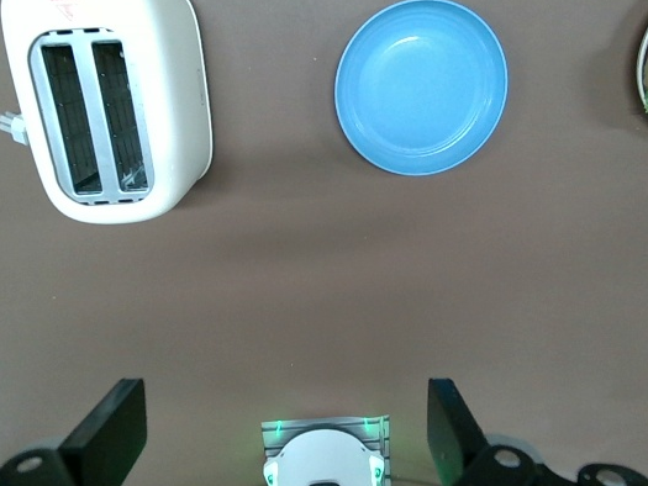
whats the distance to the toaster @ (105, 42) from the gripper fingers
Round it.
35 cm

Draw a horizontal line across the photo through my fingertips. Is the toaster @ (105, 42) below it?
no

